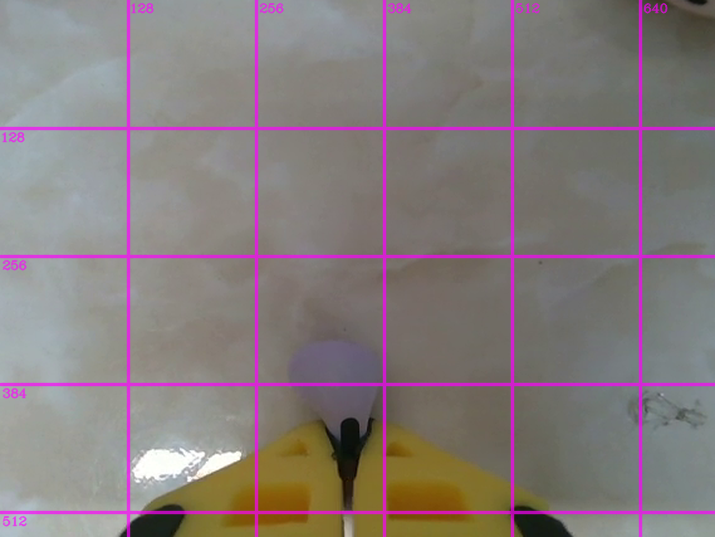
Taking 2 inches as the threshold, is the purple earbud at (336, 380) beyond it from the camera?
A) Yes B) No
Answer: A
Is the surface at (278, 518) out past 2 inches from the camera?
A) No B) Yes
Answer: B
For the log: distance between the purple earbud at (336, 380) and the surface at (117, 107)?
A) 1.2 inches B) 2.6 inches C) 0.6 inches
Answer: B
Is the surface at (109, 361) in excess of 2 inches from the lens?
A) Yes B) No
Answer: A
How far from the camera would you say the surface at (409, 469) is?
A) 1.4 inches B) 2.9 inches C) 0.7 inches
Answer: B
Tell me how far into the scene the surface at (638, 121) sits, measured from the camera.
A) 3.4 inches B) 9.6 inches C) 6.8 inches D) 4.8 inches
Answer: A
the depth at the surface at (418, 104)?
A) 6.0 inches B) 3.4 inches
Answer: B
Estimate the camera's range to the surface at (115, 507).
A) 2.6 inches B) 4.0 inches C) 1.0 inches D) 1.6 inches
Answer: B
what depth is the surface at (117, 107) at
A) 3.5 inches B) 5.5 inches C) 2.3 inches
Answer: A
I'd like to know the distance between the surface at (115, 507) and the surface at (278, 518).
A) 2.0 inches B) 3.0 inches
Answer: A
